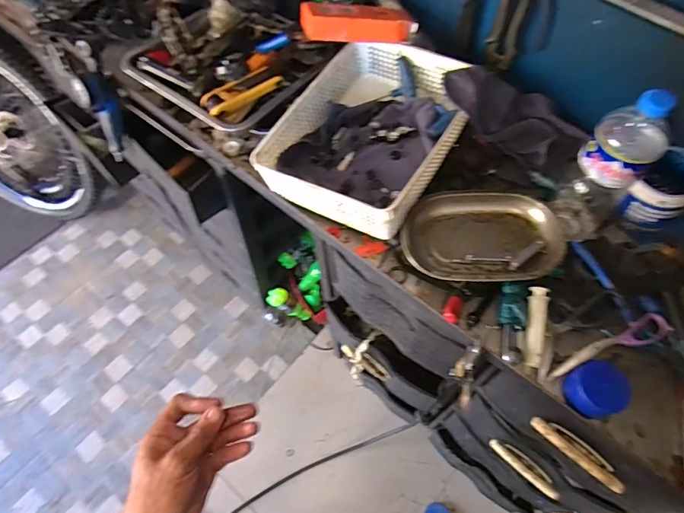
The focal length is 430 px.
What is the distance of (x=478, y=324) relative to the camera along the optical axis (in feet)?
1.94

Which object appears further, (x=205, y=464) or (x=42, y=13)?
(x=42, y=13)

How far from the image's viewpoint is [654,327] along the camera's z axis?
56.0 centimetres

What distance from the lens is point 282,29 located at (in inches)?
28.82

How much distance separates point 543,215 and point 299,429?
104.7 cm

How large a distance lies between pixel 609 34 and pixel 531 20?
0.11 meters

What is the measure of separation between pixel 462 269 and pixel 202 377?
1.09 m

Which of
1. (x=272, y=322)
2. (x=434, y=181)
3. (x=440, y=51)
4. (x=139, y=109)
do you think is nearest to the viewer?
(x=434, y=181)

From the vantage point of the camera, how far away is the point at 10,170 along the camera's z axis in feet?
5.40

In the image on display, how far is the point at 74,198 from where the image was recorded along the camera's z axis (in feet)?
5.29

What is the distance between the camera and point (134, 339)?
1.48 m

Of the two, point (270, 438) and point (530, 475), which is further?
point (270, 438)

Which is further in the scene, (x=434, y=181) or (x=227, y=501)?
(x=227, y=501)

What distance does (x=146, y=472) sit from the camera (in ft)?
1.33

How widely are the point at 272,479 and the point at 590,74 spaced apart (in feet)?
4.20

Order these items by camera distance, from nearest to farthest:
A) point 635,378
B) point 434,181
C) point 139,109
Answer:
point 635,378, point 434,181, point 139,109

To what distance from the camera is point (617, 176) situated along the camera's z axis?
1.598 ft

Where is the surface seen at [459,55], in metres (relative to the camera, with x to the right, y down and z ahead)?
(0.211, -0.360, 0.753)

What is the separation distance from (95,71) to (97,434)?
3.487 feet

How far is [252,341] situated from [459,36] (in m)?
1.11

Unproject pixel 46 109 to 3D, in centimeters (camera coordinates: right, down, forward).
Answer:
(-87.8, -44.0, 132.1)

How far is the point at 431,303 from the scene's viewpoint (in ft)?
2.02

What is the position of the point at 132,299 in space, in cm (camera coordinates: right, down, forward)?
(-74.0, 15.2, 155.2)
